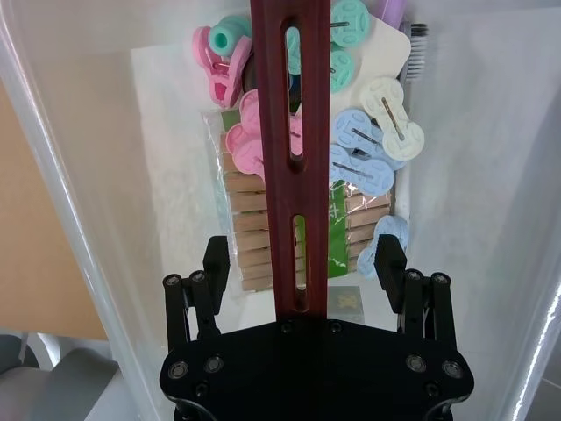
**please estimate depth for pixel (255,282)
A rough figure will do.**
about 0.30 meters

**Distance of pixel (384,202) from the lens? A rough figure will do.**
about 0.27 meters

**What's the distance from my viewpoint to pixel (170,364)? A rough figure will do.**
about 0.11 meters

